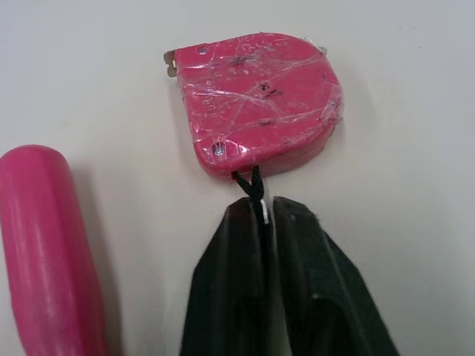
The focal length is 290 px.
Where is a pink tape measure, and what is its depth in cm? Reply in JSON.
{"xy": [263, 93], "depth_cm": 10.3}
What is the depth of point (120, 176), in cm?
11.2
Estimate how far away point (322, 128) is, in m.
0.10
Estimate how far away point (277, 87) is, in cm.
10.3
